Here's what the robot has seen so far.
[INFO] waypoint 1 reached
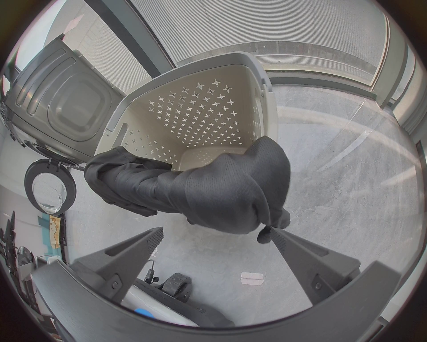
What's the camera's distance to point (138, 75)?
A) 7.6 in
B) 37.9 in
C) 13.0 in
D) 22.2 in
D

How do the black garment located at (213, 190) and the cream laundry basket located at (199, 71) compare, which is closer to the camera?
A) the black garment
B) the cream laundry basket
A

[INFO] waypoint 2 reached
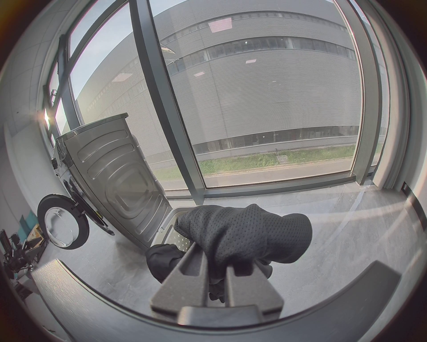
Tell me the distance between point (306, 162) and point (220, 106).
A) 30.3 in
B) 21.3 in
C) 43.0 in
A

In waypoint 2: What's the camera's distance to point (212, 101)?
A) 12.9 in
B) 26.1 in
B

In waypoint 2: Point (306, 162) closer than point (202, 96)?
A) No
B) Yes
A

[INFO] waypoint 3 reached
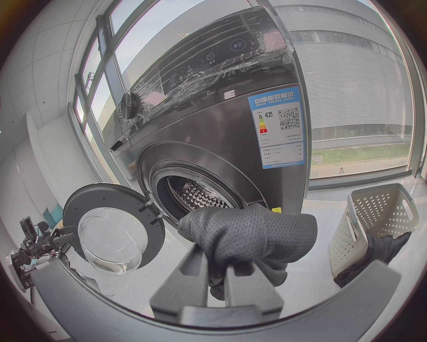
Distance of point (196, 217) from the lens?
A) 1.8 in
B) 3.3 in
B

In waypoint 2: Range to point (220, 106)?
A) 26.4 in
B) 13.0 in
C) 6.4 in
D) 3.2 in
A

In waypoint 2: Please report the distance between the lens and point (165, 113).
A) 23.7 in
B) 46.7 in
A

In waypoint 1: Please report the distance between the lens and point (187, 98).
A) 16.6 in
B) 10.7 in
B

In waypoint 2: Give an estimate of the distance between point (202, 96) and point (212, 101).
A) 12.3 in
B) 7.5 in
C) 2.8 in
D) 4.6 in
C

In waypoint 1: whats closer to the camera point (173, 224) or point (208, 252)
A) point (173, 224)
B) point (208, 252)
B

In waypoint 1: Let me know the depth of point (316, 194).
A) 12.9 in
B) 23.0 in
A

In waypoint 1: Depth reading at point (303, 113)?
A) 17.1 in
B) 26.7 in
A

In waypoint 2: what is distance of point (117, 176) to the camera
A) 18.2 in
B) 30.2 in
A

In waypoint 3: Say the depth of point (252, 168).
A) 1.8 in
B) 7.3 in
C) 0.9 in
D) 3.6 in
B

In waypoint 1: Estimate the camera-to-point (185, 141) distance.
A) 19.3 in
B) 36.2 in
A

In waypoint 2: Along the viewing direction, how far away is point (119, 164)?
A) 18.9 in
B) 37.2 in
A

